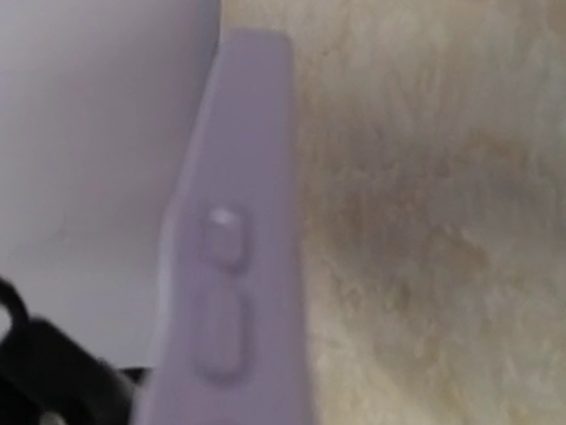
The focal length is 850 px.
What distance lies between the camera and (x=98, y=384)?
0.692 ft

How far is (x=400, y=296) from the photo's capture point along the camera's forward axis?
0.438 metres

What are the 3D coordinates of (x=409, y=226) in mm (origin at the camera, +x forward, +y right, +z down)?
(426, 64, 7)

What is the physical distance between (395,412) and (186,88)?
455 mm

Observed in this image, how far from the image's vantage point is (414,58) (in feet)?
1.360

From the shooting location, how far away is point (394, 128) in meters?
0.439

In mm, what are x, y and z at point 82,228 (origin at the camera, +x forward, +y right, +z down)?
(826, -199, 16)

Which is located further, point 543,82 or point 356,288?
point 356,288

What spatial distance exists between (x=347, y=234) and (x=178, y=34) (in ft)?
1.201

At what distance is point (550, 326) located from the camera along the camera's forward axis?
31.9 cm

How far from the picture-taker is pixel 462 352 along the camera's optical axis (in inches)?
14.98

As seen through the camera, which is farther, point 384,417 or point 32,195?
point 32,195

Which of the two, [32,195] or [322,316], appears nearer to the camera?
[322,316]

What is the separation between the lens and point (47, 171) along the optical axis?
31.29 inches

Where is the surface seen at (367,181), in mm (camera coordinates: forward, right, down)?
(471, 47, -17)

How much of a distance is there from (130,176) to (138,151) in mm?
27

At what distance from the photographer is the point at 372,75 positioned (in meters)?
0.460

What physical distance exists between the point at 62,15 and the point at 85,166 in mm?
148

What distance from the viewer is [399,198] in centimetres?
43.6

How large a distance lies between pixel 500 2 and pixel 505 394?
163 mm

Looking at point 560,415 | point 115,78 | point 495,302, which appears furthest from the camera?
point 115,78

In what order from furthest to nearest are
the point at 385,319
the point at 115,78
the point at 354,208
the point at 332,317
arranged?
the point at 115,78
the point at 332,317
the point at 354,208
the point at 385,319

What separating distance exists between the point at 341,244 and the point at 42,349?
0.306 meters
